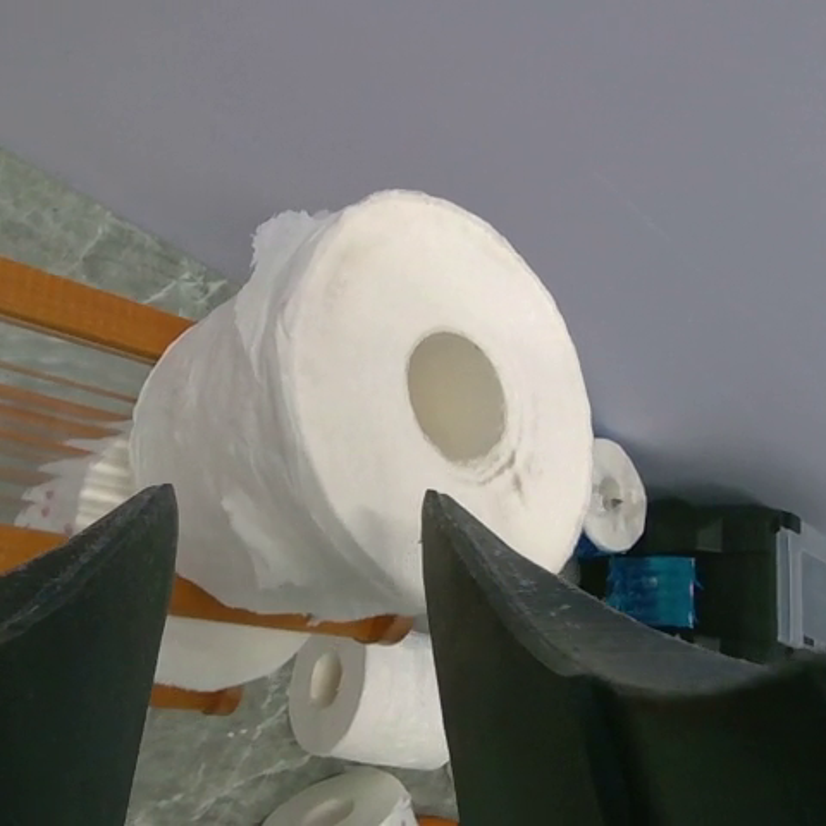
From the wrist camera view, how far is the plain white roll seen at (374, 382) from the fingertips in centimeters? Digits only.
4.5
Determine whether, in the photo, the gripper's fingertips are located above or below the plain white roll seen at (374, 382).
below
